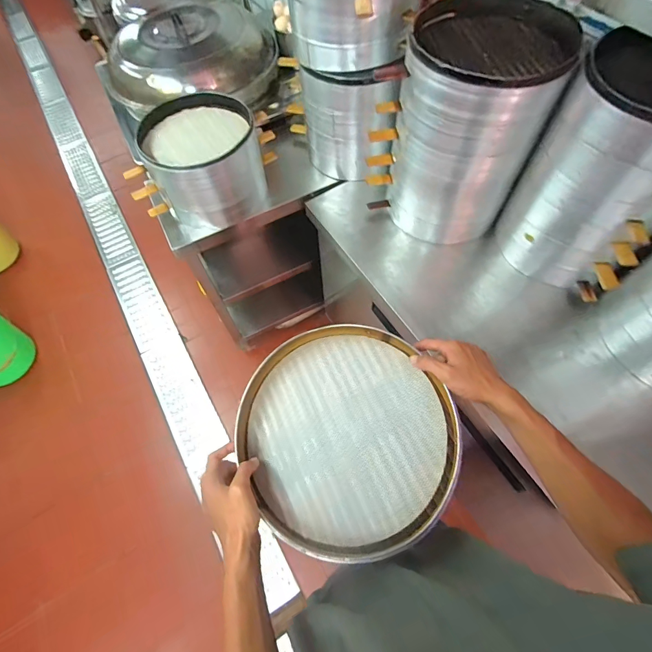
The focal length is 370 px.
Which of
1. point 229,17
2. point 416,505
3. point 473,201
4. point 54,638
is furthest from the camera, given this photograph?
point 54,638

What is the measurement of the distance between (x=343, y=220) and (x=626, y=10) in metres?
0.630

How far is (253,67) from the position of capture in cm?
106.7

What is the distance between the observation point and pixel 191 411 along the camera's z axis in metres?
1.561

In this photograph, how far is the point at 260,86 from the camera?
1094mm

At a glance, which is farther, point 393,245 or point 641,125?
point 393,245

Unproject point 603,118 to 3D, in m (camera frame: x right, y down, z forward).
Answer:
(0.428, -0.321, 0.573)

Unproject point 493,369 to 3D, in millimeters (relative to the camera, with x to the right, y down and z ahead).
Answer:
(214, 55, 481)

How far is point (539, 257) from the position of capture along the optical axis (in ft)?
2.744

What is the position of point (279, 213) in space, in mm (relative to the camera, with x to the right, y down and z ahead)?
(-199, -482, 1536)

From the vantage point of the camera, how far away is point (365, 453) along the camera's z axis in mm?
488

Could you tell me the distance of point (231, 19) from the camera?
3.532ft

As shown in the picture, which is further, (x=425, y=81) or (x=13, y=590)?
(x=13, y=590)

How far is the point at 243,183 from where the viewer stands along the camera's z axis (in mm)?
960

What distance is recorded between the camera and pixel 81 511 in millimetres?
1460

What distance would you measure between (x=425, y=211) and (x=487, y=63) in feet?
1.014

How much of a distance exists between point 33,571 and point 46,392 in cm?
68.1

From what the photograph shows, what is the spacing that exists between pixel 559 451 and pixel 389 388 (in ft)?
0.666

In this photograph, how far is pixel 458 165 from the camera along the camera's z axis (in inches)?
30.32

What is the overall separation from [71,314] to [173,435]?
871mm

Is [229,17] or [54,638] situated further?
[54,638]

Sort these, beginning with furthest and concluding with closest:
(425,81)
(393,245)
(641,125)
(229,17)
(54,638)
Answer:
(54,638)
(229,17)
(393,245)
(425,81)
(641,125)

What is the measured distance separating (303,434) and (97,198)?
2333 millimetres
